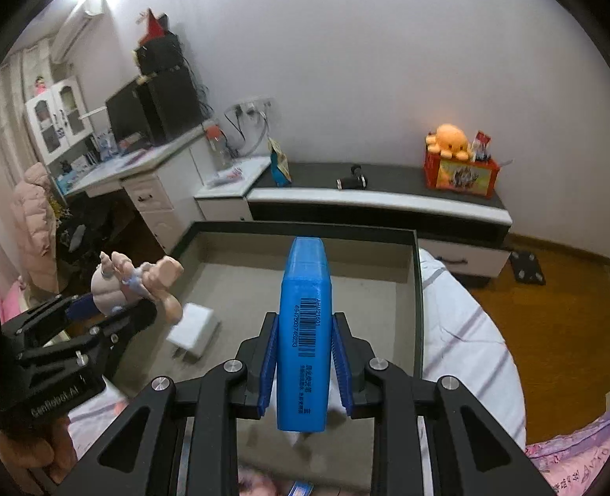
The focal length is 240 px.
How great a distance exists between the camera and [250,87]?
100.0 centimetres

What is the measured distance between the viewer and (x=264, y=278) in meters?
0.281

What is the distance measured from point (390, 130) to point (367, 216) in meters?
0.462

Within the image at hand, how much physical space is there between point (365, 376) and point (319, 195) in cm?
93.4

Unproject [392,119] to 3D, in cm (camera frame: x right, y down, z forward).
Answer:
(39.9, -59.3, 95.3)

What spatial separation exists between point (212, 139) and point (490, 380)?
1.358 meters

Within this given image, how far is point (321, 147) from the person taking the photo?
3.792 feet

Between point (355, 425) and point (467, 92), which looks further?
point (467, 92)

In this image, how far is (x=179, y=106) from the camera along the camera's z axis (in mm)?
929

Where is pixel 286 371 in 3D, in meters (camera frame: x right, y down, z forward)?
(-0.008, 0.052, 0.092)

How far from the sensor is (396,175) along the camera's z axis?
1021 mm

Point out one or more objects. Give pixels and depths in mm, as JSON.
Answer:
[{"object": "doll", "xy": [131, 281], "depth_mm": 120}, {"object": "box", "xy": [308, 228], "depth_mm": 262}, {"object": "striped round table", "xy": [465, 336], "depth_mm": 187}, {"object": "blue rectangular case", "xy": [303, 328], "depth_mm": 101}, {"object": "low cabinet", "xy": [379, 198], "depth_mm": 897}]

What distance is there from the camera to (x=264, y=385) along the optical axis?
70 millimetres

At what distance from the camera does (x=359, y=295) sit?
245 millimetres

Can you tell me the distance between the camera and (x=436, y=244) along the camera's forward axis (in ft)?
2.928

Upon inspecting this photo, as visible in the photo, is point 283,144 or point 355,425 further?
point 283,144

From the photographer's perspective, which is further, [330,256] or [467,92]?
[467,92]

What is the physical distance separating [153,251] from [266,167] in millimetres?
1088
